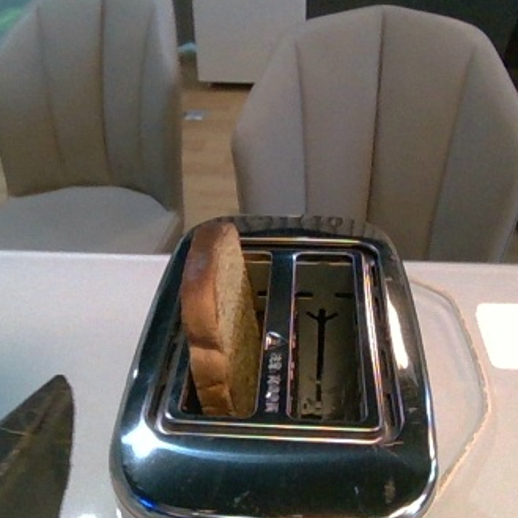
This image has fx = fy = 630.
* **the toaster @ (276, 509) distance to camera:** 261 mm
* **the bread @ (218, 320) left/right of gripper:** left
* **forward gripper travel left to the bread @ (218, 320):** 190 mm
* **the toaster @ (276, 509) vertical displacement from fingertip boresight, wrist camera:** down 150 mm
